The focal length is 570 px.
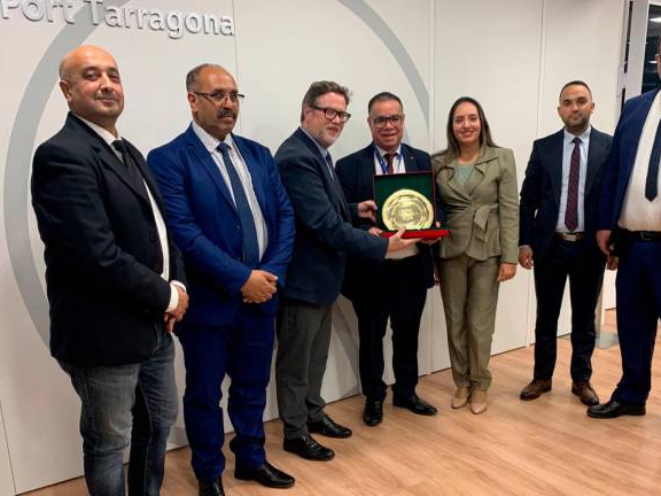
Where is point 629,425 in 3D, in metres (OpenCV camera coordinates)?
(1.58, 0.94, 2.92)

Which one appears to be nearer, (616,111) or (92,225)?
(92,225)

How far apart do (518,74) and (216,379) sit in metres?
2.92

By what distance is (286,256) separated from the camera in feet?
7.83

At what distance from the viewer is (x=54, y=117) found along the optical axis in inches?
97.7

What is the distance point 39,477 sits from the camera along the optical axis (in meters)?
2.63

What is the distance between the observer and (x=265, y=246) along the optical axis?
239cm

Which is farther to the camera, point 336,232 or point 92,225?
point 336,232

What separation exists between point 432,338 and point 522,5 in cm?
234

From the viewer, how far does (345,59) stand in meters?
3.18

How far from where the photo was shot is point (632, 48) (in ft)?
16.8

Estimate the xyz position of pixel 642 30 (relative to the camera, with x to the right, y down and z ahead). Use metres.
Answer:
(2.84, -1.99, 5.03)

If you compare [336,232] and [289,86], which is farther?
[289,86]

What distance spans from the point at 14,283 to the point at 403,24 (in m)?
2.46

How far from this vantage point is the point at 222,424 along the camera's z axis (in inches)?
94.4

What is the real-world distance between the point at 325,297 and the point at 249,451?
2.47 feet

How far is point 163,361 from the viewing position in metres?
2.04

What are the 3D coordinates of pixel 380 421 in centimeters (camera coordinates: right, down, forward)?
(27, 95, 308)

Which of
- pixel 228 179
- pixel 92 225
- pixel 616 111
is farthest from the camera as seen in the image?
pixel 616 111

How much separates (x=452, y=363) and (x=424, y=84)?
1.71 m

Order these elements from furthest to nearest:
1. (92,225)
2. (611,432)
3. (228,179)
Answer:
1. (611,432)
2. (228,179)
3. (92,225)

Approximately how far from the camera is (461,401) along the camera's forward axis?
3.22m

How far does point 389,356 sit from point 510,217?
1.24 metres
